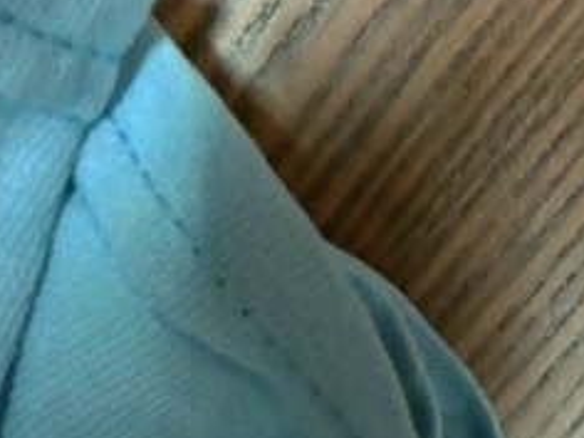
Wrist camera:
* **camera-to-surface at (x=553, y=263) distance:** 3.5 inches
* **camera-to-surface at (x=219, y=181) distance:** 3.3 inches
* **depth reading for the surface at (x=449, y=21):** 3.3 inches
